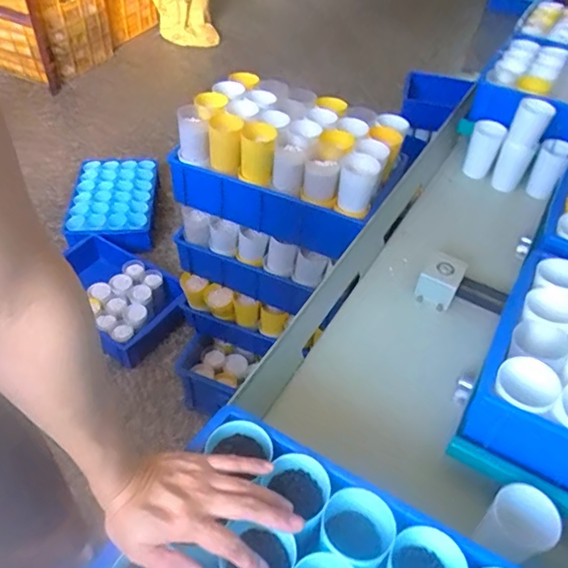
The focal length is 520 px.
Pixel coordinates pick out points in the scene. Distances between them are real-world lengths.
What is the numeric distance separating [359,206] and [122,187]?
1.189m

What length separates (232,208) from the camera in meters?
0.980

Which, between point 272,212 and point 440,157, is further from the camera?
point 440,157

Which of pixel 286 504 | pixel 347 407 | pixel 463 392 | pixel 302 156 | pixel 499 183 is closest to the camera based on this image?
pixel 286 504

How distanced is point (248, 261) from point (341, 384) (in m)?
0.314

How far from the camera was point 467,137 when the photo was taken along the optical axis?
1.120 meters

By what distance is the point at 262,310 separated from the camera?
112.6 centimetres

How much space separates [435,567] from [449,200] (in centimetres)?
90.0

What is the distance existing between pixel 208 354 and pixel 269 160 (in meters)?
0.583

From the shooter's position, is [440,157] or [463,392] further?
[440,157]

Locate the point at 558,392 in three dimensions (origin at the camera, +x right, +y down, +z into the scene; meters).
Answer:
(0.299, 0.118, 0.563)

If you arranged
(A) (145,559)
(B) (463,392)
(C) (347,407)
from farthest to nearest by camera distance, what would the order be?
(C) (347,407), (B) (463,392), (A) (145,559)

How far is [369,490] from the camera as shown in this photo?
467 millimetres

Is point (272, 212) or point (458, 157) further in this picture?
point (458, 157)

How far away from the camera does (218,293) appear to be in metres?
1.152

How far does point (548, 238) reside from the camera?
78.3 centimetres

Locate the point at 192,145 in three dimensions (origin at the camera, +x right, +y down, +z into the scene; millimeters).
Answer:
(-170, -257, 963)

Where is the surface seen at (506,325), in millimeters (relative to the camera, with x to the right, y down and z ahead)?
(268, 50, 623)

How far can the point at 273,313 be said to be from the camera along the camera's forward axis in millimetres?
1115

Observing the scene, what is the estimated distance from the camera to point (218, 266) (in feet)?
3.614

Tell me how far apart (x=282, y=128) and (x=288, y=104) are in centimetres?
10.0

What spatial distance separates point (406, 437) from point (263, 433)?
53.5 cm

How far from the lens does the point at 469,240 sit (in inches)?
46.27
